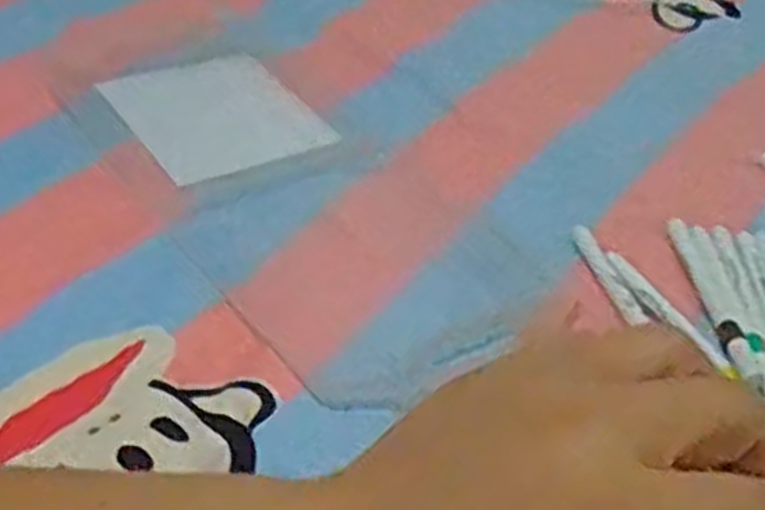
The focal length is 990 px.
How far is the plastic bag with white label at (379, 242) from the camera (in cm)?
51.7
